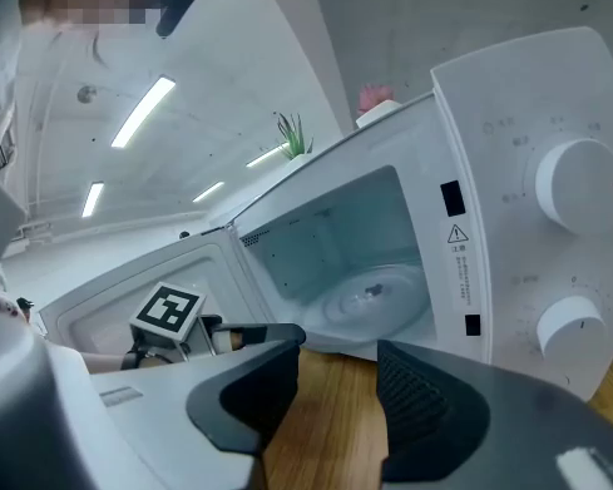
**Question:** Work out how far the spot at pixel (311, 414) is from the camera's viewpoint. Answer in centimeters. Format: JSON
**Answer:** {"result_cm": 18}

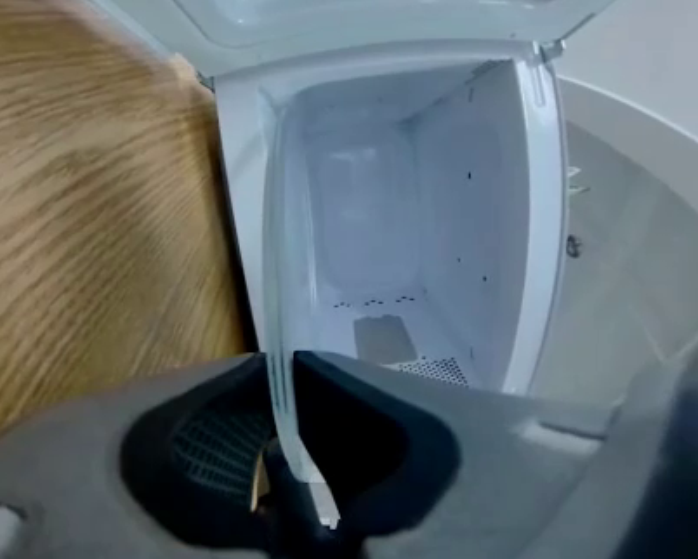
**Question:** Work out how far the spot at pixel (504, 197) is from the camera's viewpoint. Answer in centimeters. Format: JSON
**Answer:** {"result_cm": 20}

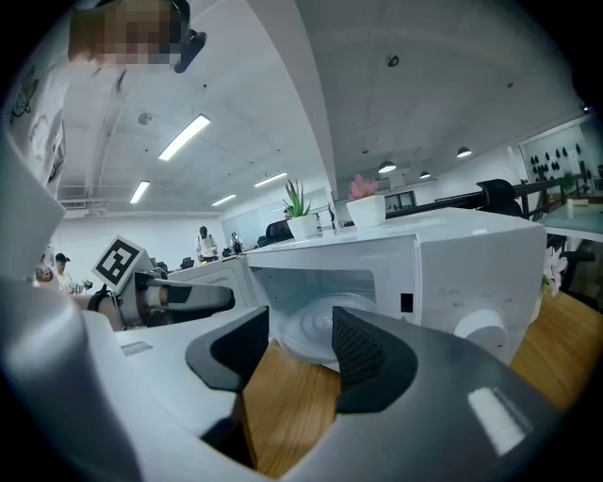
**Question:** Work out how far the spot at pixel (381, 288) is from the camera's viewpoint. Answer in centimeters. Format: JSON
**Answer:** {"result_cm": 13}

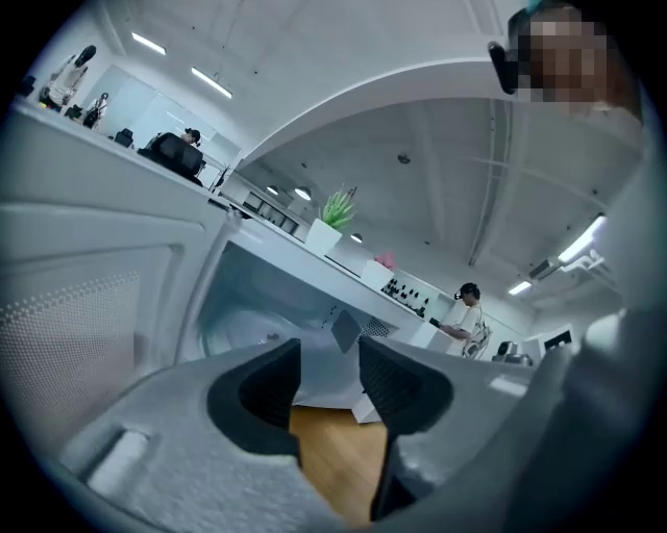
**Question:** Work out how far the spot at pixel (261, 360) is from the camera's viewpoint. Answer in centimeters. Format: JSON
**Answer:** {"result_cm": 6}

